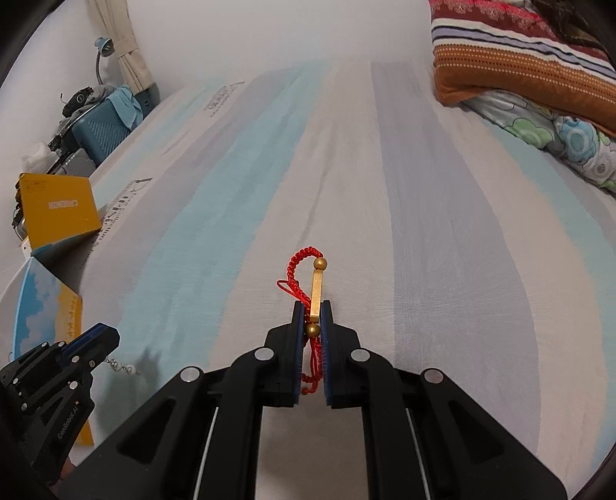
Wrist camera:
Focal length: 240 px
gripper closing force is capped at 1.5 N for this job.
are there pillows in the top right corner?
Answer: yes, there are patterned pillows stacked up there.
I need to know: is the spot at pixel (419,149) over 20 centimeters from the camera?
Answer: Yes.
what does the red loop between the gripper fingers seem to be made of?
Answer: braided cord
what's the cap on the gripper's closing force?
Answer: it's capped at 1.5 N.
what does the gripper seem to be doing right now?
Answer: it looks like it's picking up or placing a red cord with gold-colored parts on the bed.
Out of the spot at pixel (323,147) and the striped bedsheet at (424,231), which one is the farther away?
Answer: The spot at pixel (323,147).
